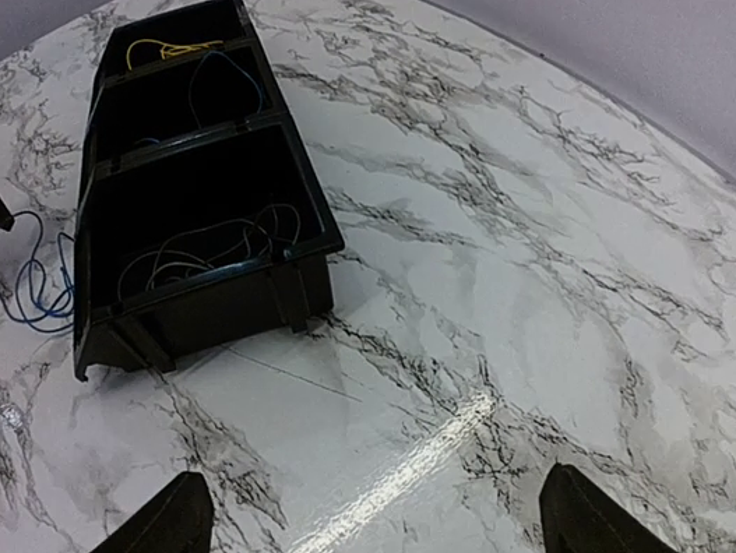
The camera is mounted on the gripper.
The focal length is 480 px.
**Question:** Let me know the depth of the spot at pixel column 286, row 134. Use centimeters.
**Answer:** ~29.2 cm

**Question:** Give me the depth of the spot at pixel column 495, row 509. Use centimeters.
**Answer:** ~24.1 cm

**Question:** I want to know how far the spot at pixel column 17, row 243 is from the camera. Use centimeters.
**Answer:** ~35.2 cm

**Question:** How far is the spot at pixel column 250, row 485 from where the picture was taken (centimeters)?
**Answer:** ~25.1 cm

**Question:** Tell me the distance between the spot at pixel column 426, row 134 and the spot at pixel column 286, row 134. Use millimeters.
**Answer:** ~162 mm

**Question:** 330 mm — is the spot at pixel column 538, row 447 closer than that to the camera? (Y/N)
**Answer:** Y

